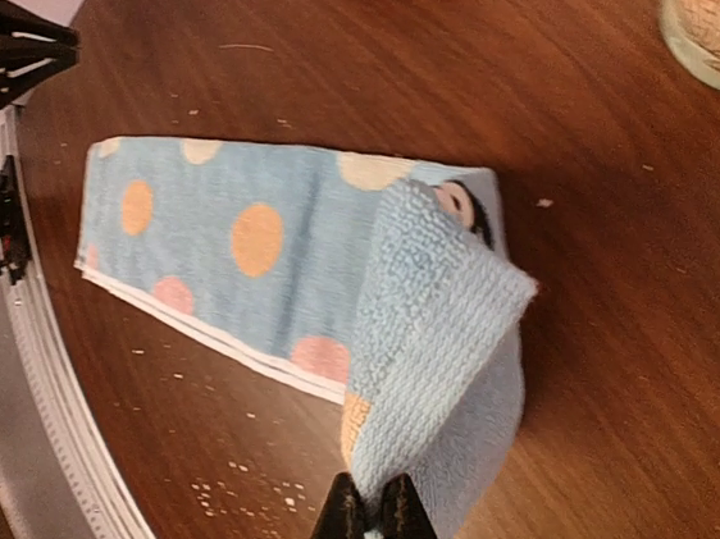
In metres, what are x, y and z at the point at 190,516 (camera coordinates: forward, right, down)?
(0.293, -0.137, 0.199)

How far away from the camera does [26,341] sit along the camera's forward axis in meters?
0.434

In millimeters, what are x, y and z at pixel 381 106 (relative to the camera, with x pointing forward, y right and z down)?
(227, 11, -89)

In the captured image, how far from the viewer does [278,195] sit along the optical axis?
9.88 inches

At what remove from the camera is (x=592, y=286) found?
178mm

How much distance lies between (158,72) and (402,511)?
1.229 ft

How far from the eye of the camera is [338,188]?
0.233 meters

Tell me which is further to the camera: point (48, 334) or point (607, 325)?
point (48, 334)

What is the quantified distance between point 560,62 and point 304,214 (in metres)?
0.161

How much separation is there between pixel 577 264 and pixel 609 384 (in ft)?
0.192

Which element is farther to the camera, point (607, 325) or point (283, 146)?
point (283, 146)

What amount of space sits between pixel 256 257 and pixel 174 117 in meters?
0.148

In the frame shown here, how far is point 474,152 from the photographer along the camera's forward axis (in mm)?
204

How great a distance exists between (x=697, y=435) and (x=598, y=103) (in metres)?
0.167

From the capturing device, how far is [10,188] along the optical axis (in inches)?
18.35

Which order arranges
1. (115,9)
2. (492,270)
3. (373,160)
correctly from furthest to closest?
(115,9)
(373,160)
(492,270)

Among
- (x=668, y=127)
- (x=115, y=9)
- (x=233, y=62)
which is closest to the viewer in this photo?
(x=668, y=127)

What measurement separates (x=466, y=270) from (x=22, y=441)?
26.83 inches

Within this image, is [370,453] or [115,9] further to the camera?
[115,9]

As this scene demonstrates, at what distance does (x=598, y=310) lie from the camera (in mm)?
177

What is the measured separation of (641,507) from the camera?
0.525 ft

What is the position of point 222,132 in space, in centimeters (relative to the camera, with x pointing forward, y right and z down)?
(28.0, -9.5, -9.4)

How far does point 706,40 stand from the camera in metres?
0.121
